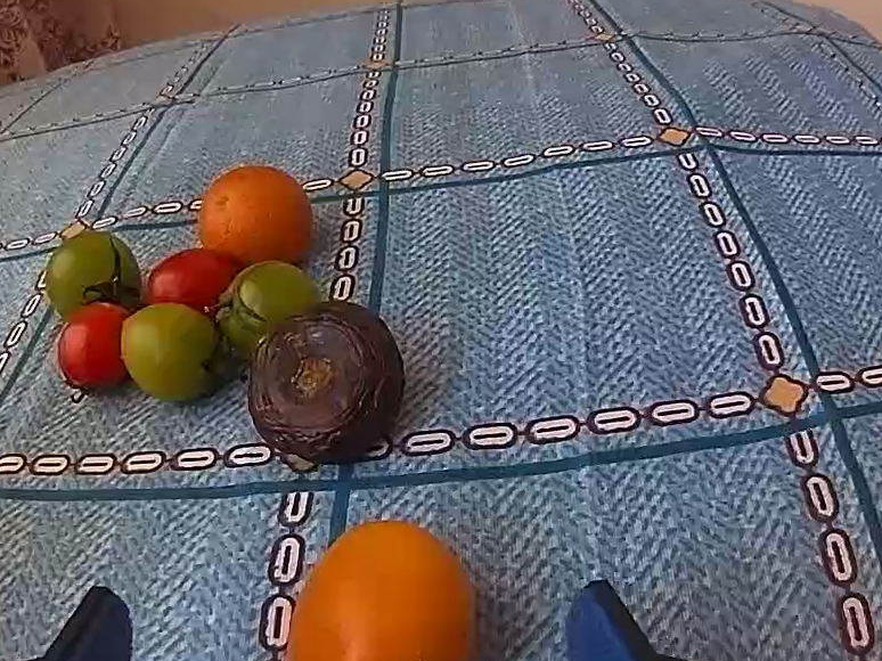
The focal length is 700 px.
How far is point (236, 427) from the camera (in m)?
0.19
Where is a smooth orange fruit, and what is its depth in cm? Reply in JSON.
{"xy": [384, 620], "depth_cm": 11.5}
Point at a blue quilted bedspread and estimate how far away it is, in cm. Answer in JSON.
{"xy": [751, 342], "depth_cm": 17.1}
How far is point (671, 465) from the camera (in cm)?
15.4
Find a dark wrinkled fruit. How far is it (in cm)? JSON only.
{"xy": [327, 378], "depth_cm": 17.0}
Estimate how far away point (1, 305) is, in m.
0.26
